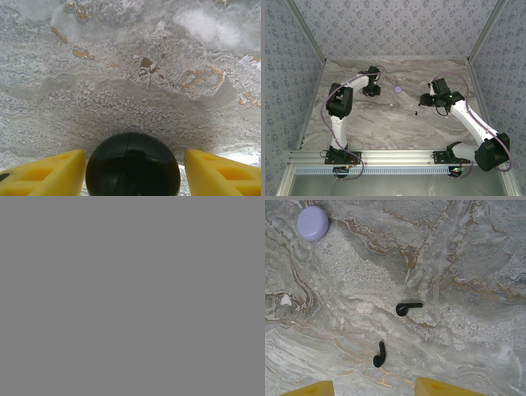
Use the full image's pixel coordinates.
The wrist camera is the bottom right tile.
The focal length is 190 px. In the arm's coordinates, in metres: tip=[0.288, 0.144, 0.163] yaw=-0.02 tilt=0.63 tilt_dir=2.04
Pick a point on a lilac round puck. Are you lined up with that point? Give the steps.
Lilac round puck: at (312, 222)
Going straight down, the gripper lands at: (411, 356)
Error right in the image ≈ -0.129 m
Error up in the image ≈ 0.187 m
Image right, in the arm's axes = (cos(yaw), sin(yaw)) = (cos(-0.02), sin(-0.02)) = (1.000, -0.020)
Image up, in the arm's axes = (-sin(yaw), cos(yaw)) = (0.020, 1.000)
Move = error right * image right + error up * image up = -0.129 * (1.000, -0.020) + 0.187 * (0.020, 1.000) = (-0.125, 0.190) m
Target = tip + move = (0.288, 0.144) + (-0.125, 0.190) = (0.163, 0.334) m
Length of the move = sqrt((-0.125)^2 + 0.190^2) = 0.227 m
Lined up (within 0.02 m)? 0.227 >= 0.02, so no
